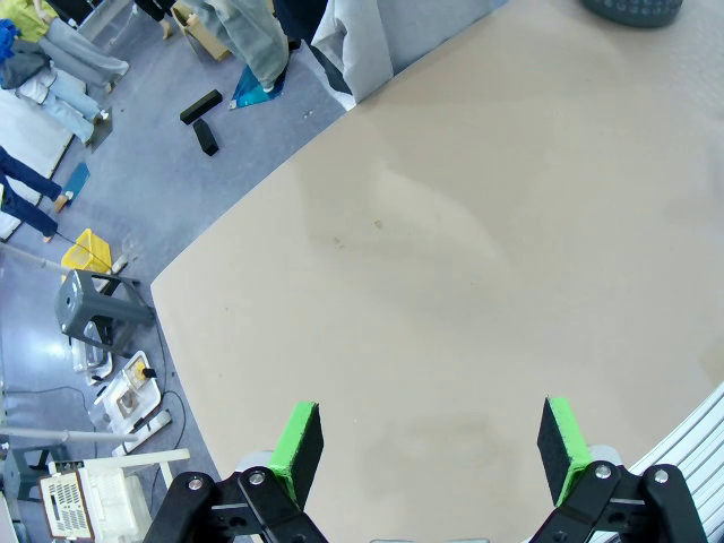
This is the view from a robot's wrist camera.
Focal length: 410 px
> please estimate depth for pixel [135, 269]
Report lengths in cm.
201
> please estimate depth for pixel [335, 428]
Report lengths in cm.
46
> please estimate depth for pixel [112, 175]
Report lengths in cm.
236
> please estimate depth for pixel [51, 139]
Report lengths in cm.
262
